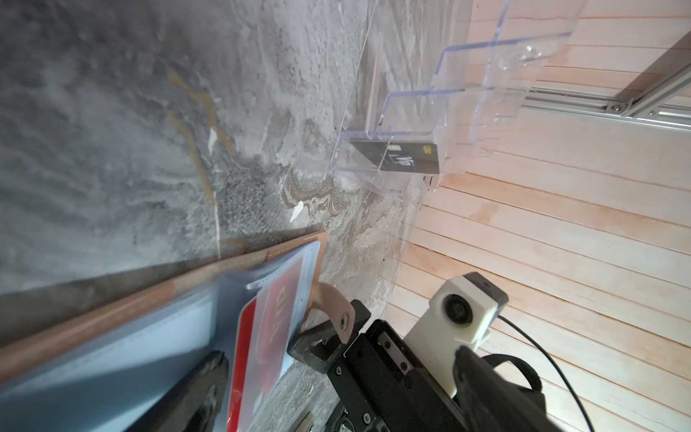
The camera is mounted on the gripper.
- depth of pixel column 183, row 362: 9.0 cm.
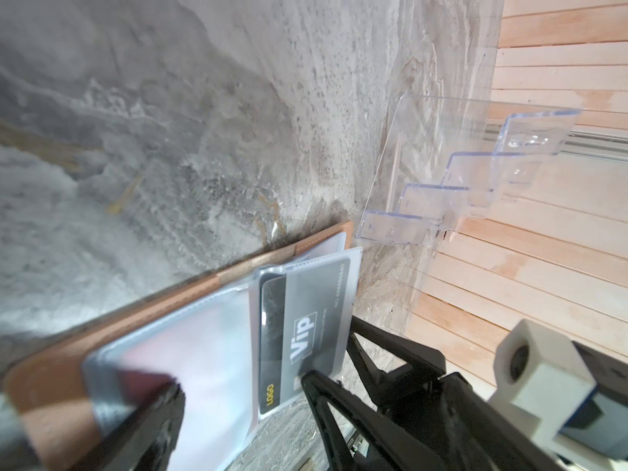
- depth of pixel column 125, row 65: 6.1 cm.
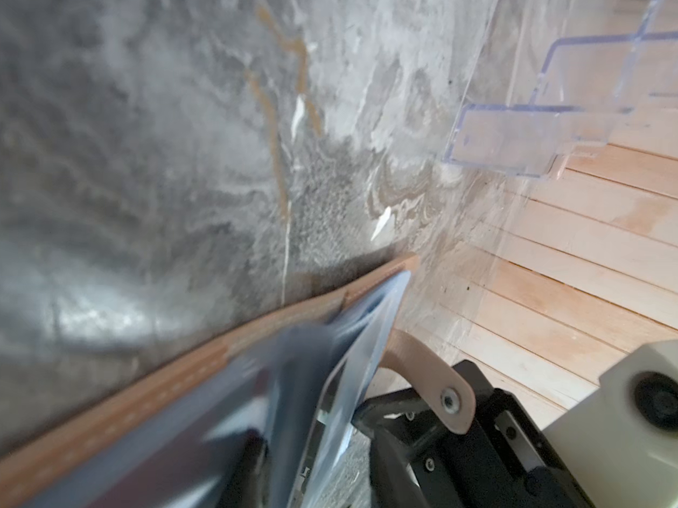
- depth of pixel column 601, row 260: 66.6 cm.
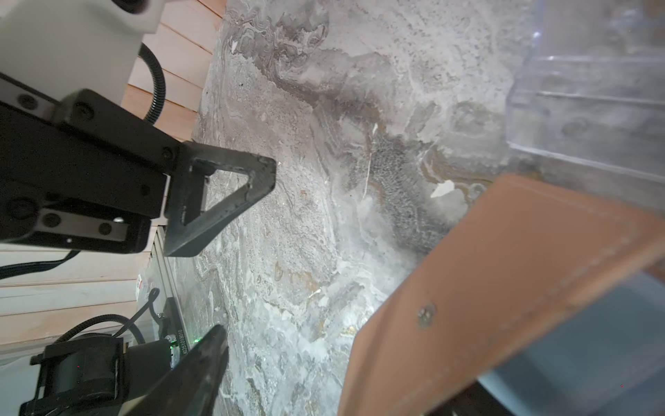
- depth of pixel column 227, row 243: 29.8 cm.
